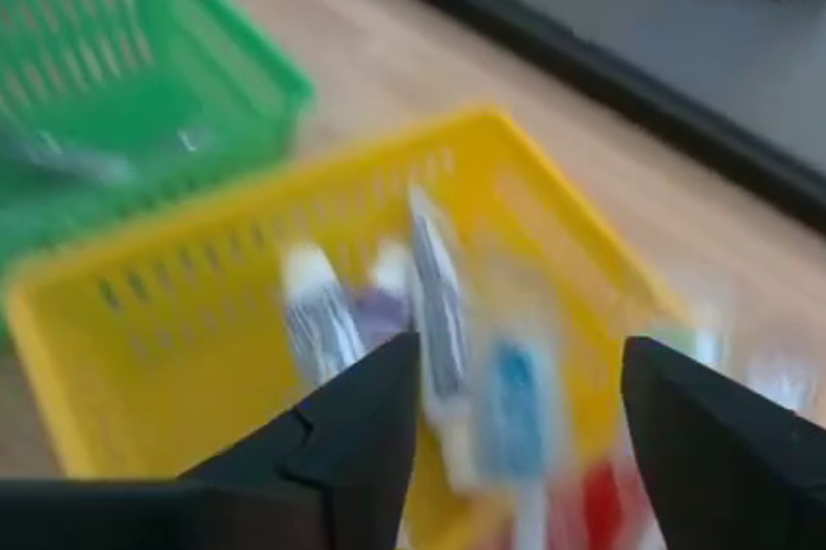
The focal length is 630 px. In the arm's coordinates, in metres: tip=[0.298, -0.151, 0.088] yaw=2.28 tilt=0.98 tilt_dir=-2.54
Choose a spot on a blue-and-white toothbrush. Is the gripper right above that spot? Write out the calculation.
Blue-and-white toothbrush: pixel (512, 406)
Going straight down, the gripper lands at: (502, 416)
Gap right in the image ≈ 0.002 m
Gap up in the image ≈ 0.002 m
Image right, in the arm's axes = (cos(yaw), sin(yaw)) = (cos(2.28), sin(2.28)) = (-0.651, 0.759)
Image up, in the arm's axes = (-sin(yaw), cos(yaw)) = (-0.759, -0.651)
Move = gap right × image right + gap up × image up = 0.002 × (-0.651, 0.759) + 0.002 × (-0.759, -0.651) = (-0.003, 0.000) m
Target = tip + move = (0.298, -0.151) + (-0.003, 0.000) = (0.295, -0.151) m
Distance to move = √((-0.003)² + 0.000²) = 0.003 m
Lined up (within 0.02 m)? 0.003 < 0.02, so yes
